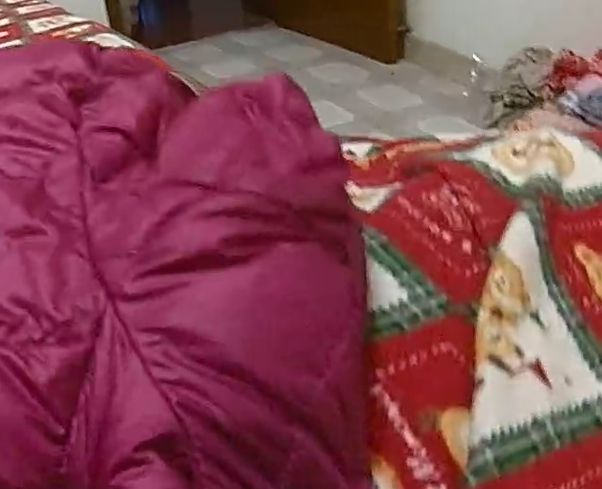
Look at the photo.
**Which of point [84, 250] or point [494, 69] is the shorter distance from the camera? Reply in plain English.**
In this photo, of point [84, 250] and point [494, 69], the one closer to the camera is point [84, 250].

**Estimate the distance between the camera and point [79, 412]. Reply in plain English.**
The z-distance from the camera to point [79, 412] is 0.110 m.

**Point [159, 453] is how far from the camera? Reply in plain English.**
The estimated depth of point [159, 453] from the camera is 0.102 m.

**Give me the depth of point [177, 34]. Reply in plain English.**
Judging by eye, point [177, 34] is 2.544 m from the camera.

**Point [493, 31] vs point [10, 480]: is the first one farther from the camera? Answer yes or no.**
yes

